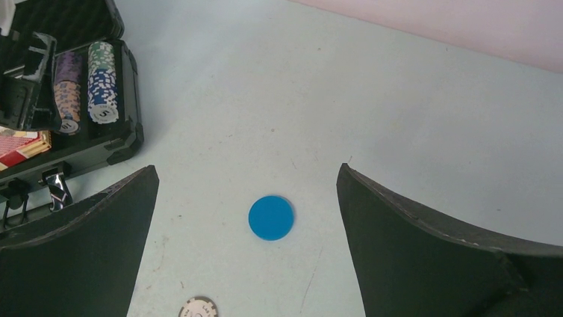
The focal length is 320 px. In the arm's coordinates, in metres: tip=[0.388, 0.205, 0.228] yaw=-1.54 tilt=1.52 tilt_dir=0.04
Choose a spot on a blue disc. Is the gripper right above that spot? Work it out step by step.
Blue disc: pixel (271, 215)
Where the gripper would land: (287, 279)
Gap right in the image ≈ -0.012 m
Gap up in the image ≈ 0.066 m
Image right, in the arm's axes = (cos(yaw), sin(yaw)) = (cos(-1.54), sin(-1.54)) = (0.031, -1.000)
Image up, in the arm's axes = (-sin(yaw), cos(yaw)) = (1.000, 0.031)
Move = gap right × image right + gap up × image up = -0.012 × (0.031, -1.000) + 0.066 × (1.000, 0.031) = (0.066, 0.014) m
Target = tip + move = (0.388, 0.205) + (0.066, 0.014) = (0.454, 0.219) m
Length of the move = √(0.066² + 0.014²) = 0.067 m
Lined up (within 0.02 m)? 0.067 ≥ 0.02, so no
